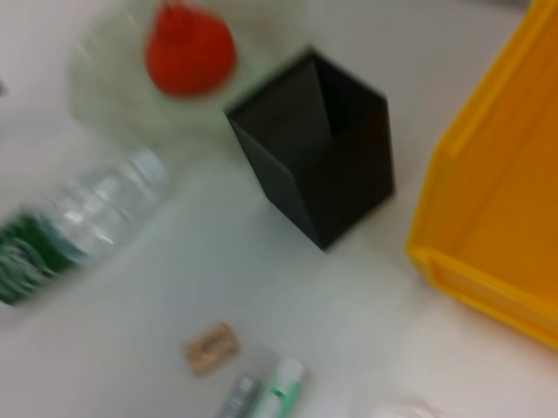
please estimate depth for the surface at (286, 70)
33.3 centimeters from the camera.

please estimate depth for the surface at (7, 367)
37.9 centimeters from the camera.

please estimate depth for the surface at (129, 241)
41.4 centimeters from the camera.

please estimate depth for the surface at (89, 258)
41.3 centimeters from the camera.

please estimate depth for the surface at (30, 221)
37.7 centimeters from the camera.

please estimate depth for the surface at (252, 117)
33.1 centimeters from the camera.

